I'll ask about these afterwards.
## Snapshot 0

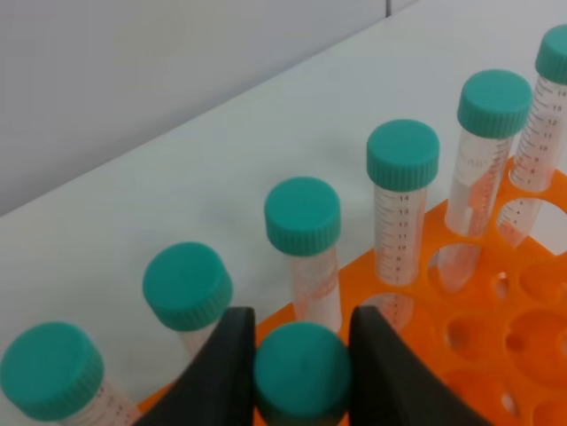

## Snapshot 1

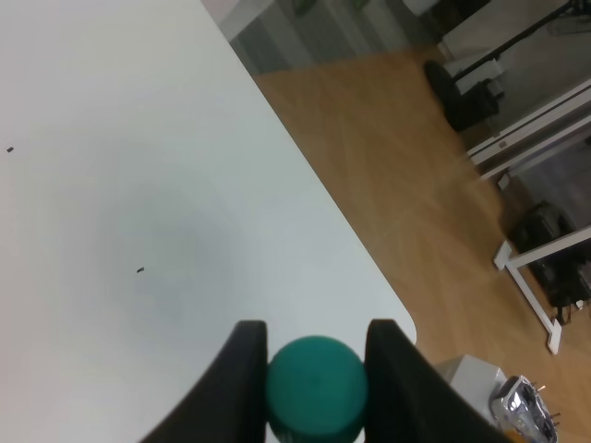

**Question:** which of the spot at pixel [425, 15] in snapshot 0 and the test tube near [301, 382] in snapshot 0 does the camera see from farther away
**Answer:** The spot at pixel [425, 15] in snapshot 0.

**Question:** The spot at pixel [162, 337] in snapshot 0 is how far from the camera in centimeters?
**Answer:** 27.8 cm.

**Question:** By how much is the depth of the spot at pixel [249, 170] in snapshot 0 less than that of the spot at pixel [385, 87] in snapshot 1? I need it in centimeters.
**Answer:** 221.4 cm.

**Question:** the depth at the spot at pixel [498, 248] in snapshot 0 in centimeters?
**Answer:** 18.0 cm.

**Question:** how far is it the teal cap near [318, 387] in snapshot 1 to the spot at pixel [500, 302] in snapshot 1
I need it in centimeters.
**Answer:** 261.6 cm.

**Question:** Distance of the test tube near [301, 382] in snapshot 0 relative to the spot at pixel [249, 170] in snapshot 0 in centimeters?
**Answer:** 27.7 cm.

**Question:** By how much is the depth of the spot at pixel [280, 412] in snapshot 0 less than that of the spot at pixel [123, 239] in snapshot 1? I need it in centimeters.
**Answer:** 27.4 cm.

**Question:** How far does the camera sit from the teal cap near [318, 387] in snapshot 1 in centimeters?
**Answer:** 10.2 cm.

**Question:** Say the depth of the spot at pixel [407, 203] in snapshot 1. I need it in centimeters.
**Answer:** 228.1 cm.

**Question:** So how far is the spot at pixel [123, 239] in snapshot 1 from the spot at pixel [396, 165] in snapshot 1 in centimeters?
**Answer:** 206.1 cm.

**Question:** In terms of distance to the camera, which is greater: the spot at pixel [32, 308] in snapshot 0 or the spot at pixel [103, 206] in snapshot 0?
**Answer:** The spot at pixel [103, 206] in snapshot 0.

